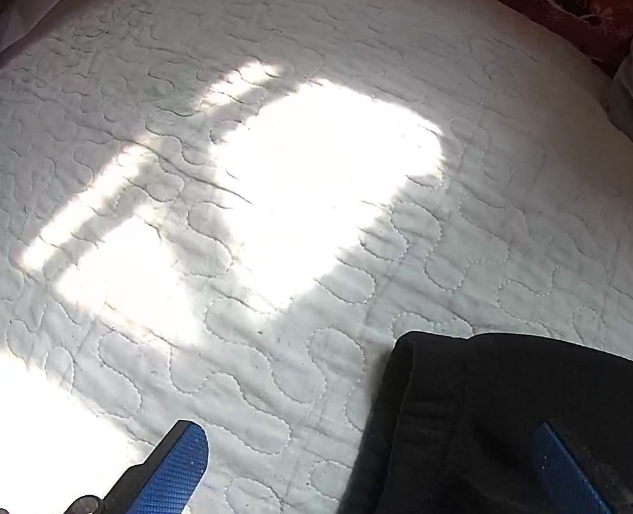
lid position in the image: not in this picture
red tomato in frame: no
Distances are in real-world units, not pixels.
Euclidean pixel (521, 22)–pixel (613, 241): 0.245 m
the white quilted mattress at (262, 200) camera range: 0.196 m
